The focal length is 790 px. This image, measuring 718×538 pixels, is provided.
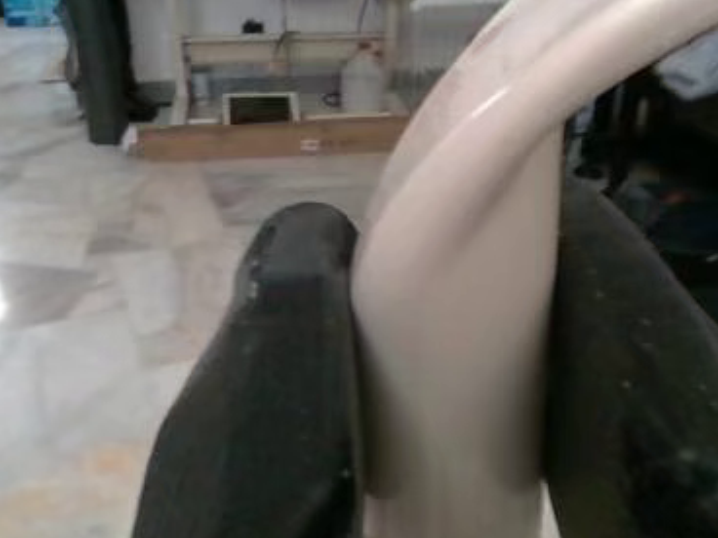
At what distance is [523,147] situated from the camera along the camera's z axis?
61 millimetres

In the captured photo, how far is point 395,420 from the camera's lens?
0.076m

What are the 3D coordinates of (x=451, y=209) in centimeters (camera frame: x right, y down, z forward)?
(0.7, -0.5, 6.3)

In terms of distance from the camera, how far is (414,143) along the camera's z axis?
0.067m

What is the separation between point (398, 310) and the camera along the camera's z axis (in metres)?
0.069

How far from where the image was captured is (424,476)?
79 mm

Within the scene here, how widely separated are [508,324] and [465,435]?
1.2cm

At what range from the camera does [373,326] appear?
71 millimetres

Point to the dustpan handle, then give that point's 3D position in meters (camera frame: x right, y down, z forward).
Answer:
(502,269), at (0.012, 0.000, 0.068)

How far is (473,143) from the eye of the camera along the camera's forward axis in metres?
0.061

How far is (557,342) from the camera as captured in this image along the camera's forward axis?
0.245ft

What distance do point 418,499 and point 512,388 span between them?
16mm

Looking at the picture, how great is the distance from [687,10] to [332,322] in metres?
0.037

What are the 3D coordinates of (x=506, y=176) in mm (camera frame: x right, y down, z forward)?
(12, -7, 63)

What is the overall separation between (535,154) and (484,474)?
0.108 feet
